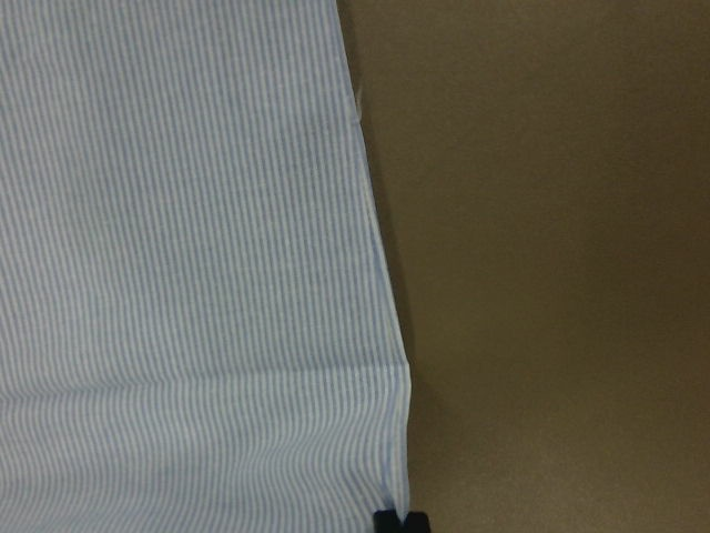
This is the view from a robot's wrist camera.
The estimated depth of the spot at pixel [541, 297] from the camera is 17.5 cm.
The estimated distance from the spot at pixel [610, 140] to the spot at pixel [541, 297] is 5.5 cm.
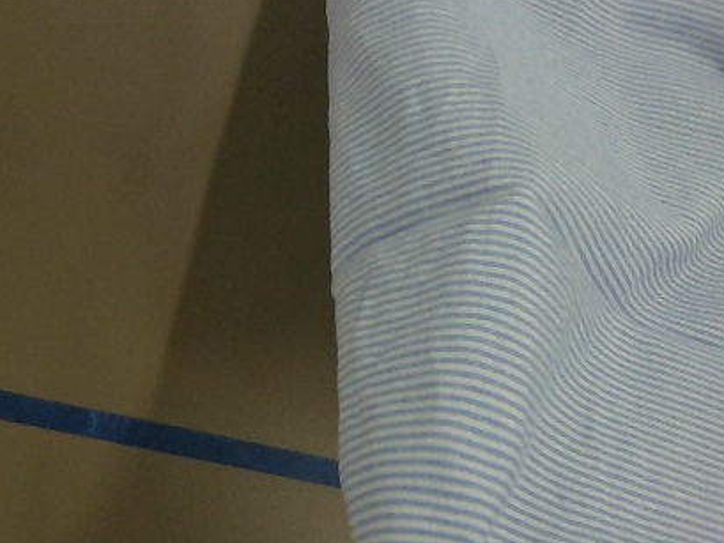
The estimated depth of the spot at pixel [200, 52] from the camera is 28.0 cm.
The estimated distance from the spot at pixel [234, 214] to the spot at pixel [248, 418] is 7.4 cm.
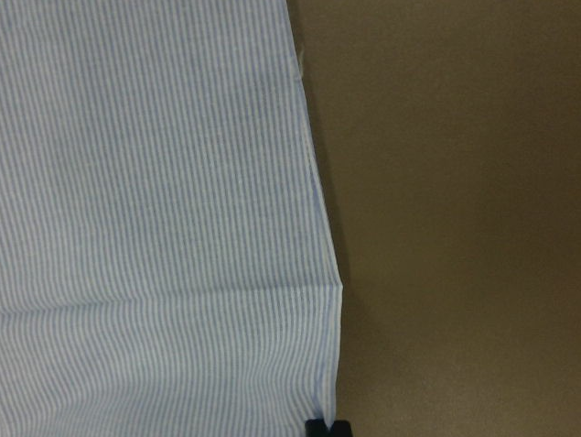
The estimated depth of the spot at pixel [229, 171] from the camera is 17.0 cm.
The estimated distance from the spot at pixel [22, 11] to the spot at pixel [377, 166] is 15.1 cm.
